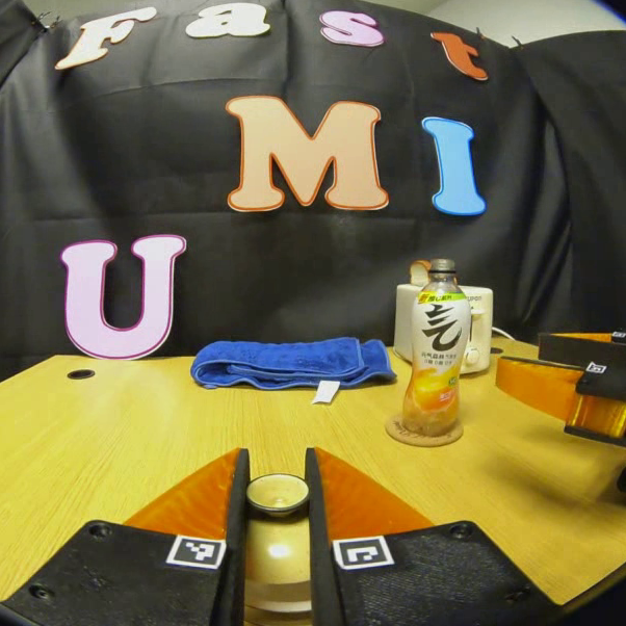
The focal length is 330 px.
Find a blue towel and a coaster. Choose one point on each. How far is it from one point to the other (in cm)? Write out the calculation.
Blue towel: pixel (268, 365), depth ≈ 52.1 cm
Coaster: pixel (398, 433), depth ≈ 30.5 cm
Offset in the image plane ≈ 14.6 cm
Depth offset = 52.1 − 30.5 = 21.6 cm
Total distance = √(offset in the image plane² + depth offset²) = √(14.6² + 21.6²) = 26.1 cm
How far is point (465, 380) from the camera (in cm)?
45.0
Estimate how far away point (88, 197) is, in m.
0.603
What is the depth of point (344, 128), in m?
0.622
